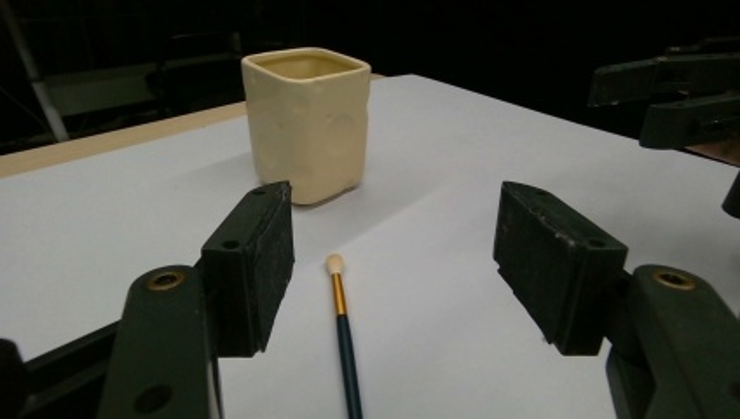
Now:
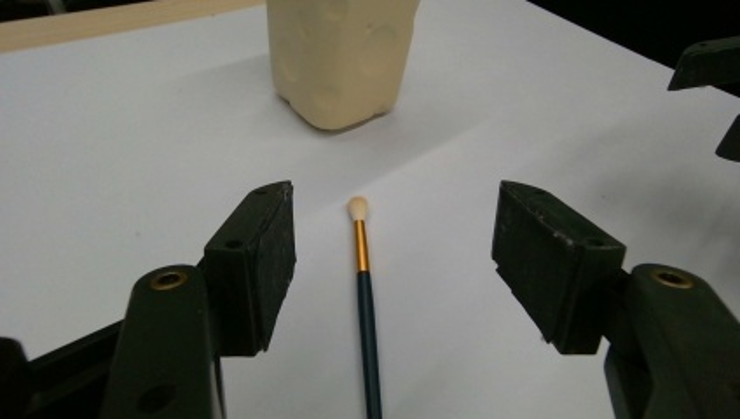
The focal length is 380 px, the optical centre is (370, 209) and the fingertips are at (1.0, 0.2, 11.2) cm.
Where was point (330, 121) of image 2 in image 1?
[307, 196]
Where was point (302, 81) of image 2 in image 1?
[280, 166]
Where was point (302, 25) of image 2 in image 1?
[275, 120]
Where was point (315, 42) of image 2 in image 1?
[287, 132]
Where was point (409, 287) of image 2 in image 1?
[385, 325]
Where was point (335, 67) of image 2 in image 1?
[306, 150]
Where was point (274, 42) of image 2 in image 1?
[254, 138]
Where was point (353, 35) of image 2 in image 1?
[317, 124]
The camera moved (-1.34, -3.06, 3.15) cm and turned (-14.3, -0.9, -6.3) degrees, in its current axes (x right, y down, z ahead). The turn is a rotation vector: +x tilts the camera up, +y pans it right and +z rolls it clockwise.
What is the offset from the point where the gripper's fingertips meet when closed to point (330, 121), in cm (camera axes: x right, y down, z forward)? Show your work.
In image 1: (307, 196)
Lens distortion: small
With the camera's turn undone = (307, 196) rotated by (14.3, 0.9, 6.3) degrees = (318, 92)
Shift in y = 92 - 121 = -29 px
Pixels from centre = 92 - 209 = -117 px
Depth = (focal length * move down - pixels from centre * move ahead) / shift = (380 * (-3.06) - (-117) * 3.15) / (-29) = (-1162.8 - (-368.55)) / (-29) = -794.25 / (-29) = 27.4 cm
Right of the camera = (x - centre x) * depth / focal length = (330 - 370) * 27.4 / 380 = -2.9 cm
Down from the camera = (y - centre y) * depth / focal length = (121 - 209) * 27.4 / 380 = -6.3 cm
From the fingertips = (right, down, depth) - fingertips = (-2.9, -6.3, 27.4) - (1.0, 0.2, 11.2) = (-3.9, -6.5, 16.2) cm
Would the fingertips close on that exact spot? no
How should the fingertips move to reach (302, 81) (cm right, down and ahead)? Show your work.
In image 1: (280, 166)
Lens distortion: small
With the camera's turn undone = (280, 166) rotated by (14.3, 0.9, 6.3) degrees = (292, 55)
Shift in y = 55 - 81 = -26 px
Pixels from centre = 55 - 209 = -154 px
Depth = (focal length * move down - pixels from centre * move ahead) / shift = (380 * (-3.06) - (-154) * 3.15) / (-26) = (-1162.8 - (-485.1)) / (-26) = -677.7 / (-26) = 26.1 cm
Right of the camera = (x - centre x) * depth / focal length = (302 - 370) * 26.1 / 380 = -4.7 cm
Down from the camera = (y - centre y) * depth / focal length = (81 - 209) * 26.1 / 380 = -8.8 cm
From the fingertips = (right, down, depth) - fingertips = (-4.7, -8.8, 26.1) - (1.0, 0.2, 11.2) = (-5.7, -9.0, 14.9) cm
Would the fingertips close on that exact spot? no
